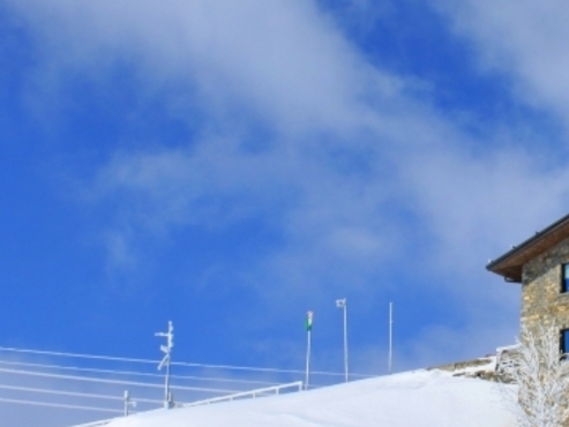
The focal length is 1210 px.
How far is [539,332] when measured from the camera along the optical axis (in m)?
42.9

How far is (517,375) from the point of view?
39.3 m

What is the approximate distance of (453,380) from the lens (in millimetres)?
50220

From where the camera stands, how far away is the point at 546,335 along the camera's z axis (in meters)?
39.0

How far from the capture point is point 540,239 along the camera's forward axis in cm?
4383

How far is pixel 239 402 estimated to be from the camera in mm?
51908

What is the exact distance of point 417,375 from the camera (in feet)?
172

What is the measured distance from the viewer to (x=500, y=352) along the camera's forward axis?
155ft

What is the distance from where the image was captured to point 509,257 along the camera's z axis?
45273 mm
